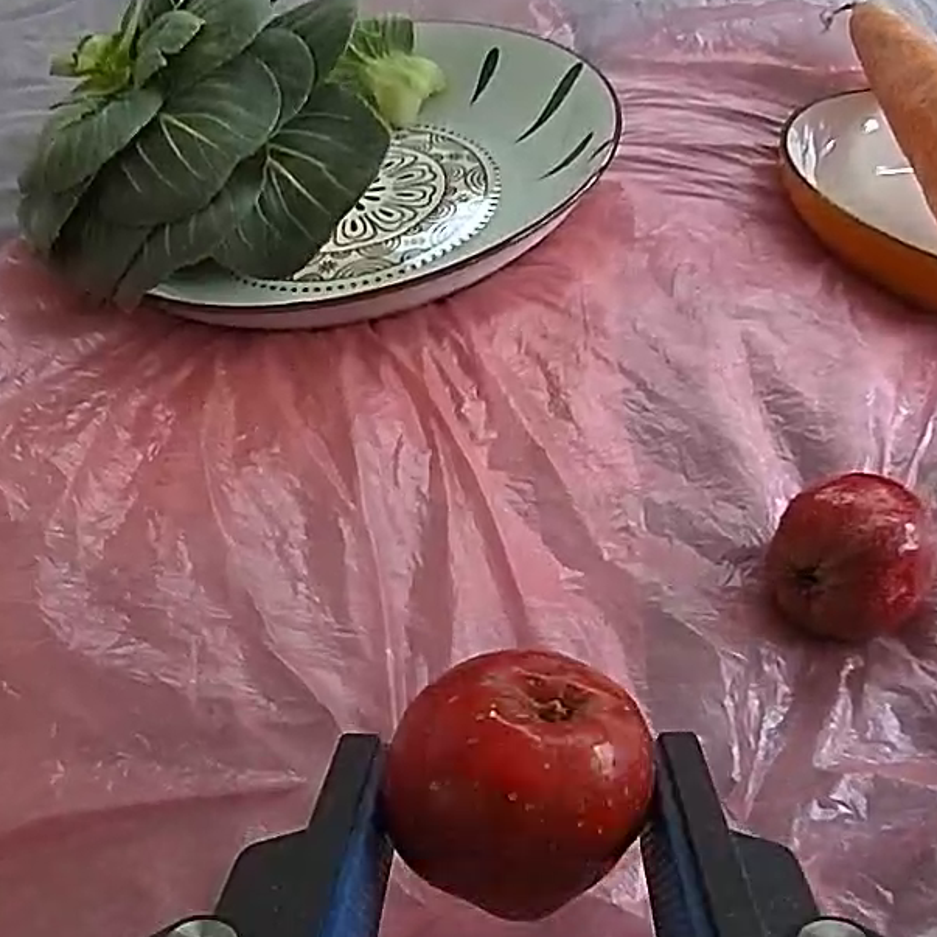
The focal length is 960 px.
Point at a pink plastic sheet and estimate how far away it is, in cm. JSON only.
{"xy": [195, 557], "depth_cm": 18.8}
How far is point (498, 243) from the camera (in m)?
0.259
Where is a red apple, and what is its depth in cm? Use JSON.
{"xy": [521, 782], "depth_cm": 9.8}
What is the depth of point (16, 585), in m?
0.177
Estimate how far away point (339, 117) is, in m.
0.252
